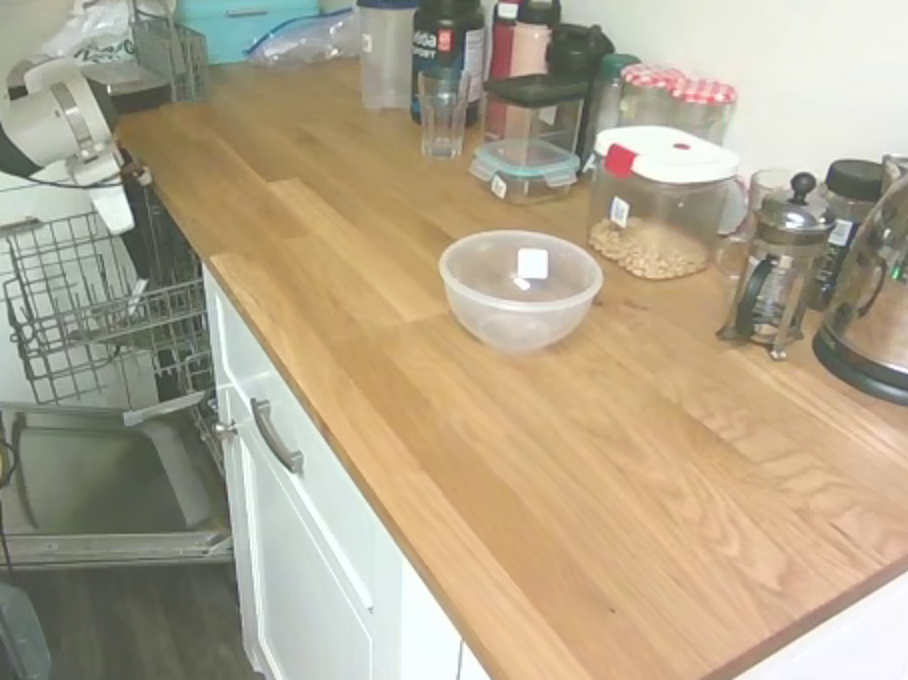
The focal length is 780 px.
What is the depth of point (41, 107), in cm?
103.9
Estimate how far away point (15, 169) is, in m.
1.045
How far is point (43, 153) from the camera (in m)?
1.050
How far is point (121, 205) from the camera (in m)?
1.134
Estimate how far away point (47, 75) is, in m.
1.094
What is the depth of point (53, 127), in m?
1.040
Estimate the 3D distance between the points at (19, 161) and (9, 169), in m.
0.017
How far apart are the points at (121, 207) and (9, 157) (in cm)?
16.6
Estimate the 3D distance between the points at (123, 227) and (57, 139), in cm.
15.9
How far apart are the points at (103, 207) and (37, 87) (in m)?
0.194
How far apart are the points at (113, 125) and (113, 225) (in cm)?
14.5
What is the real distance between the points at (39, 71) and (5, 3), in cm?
26.7
